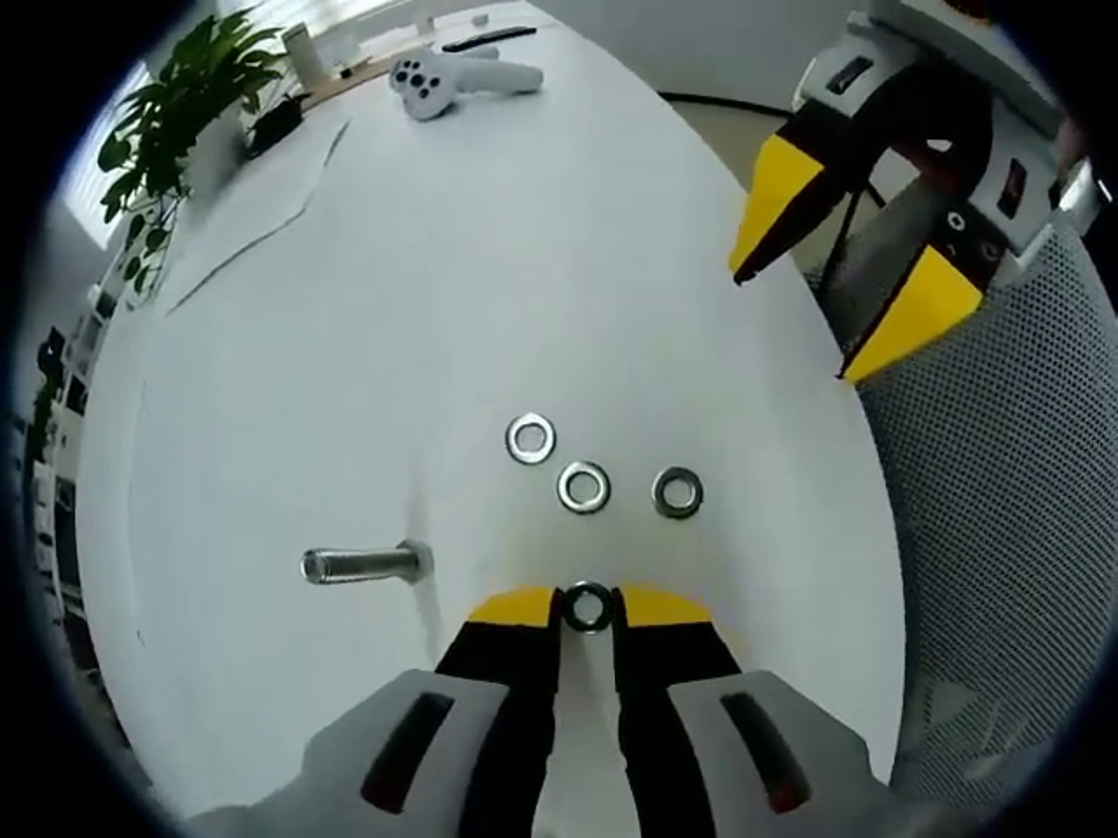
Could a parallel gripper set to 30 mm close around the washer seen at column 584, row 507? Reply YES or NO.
YES
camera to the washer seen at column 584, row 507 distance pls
132 mm
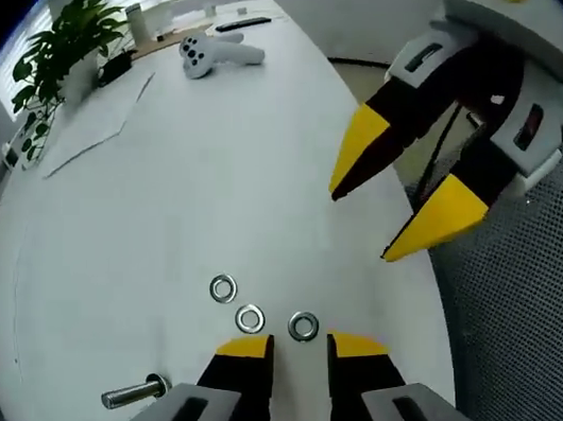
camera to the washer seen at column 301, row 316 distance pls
139 mm
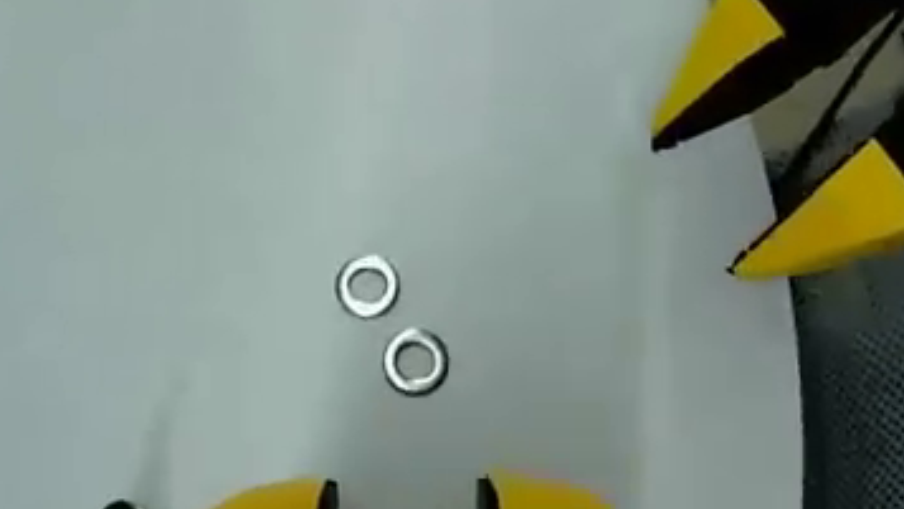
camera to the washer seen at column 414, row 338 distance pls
161 mm
